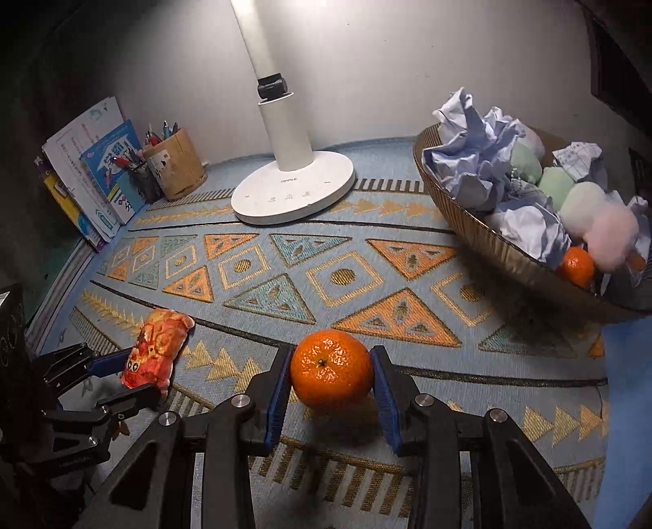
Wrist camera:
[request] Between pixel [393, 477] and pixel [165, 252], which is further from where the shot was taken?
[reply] Pixel [165, 252].
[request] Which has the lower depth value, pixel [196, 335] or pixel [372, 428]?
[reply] Pixel [372, 428].
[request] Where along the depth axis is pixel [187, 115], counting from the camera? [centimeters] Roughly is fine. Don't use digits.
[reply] Thirty-three centimetres.
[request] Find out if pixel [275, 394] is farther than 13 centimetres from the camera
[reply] No.
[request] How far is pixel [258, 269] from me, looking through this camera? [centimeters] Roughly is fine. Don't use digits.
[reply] Twenty-two centimetres.
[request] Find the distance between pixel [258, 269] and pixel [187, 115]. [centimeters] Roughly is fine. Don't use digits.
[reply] Thirty-eight centimetres.
